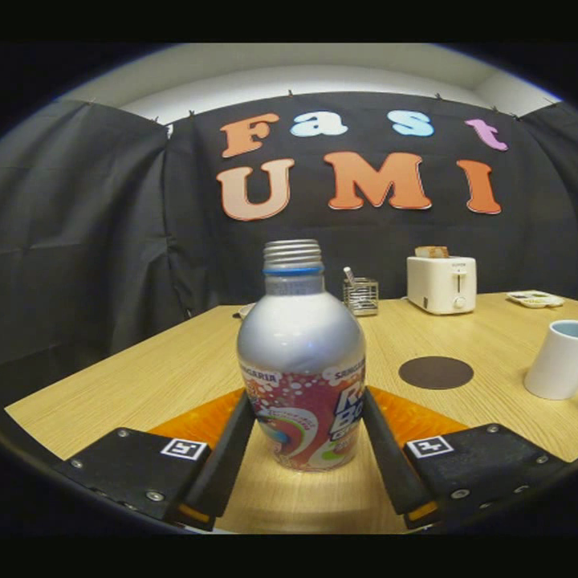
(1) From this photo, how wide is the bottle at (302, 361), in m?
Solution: Best guess: 0.059 m.
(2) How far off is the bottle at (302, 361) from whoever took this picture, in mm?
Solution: Roughly 105 mm.
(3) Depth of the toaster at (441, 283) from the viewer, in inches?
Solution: Somewhere near 19.7 in.
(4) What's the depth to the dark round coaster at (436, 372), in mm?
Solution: Depth: 281 mm.
